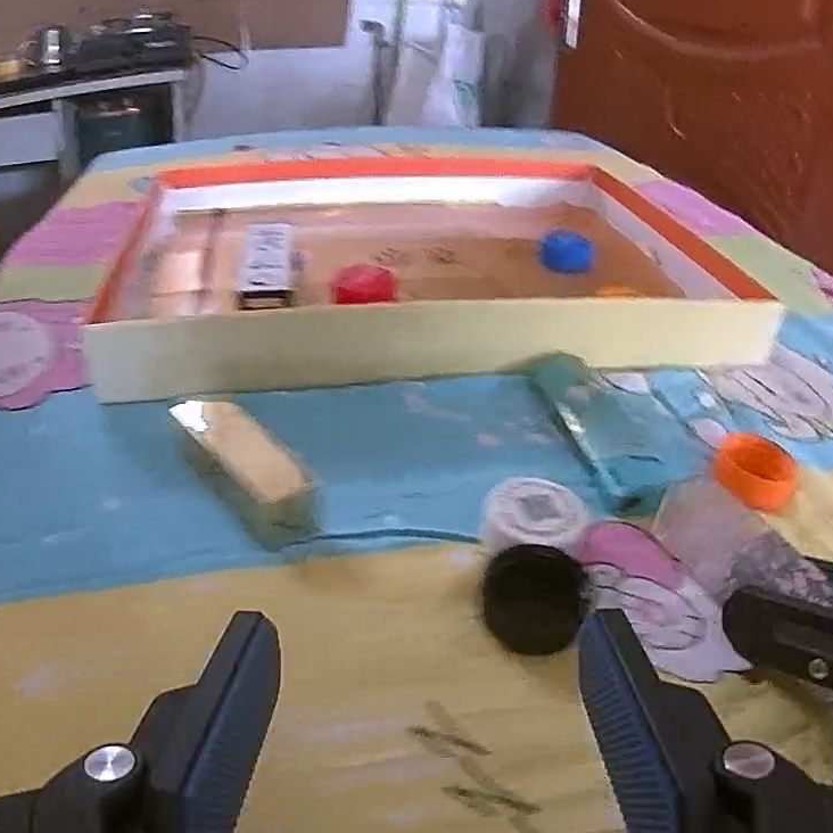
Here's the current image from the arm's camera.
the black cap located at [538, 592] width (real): 2.8 centimeters
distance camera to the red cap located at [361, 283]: 31.0 centimeters
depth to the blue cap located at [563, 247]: 36.0 centimeters
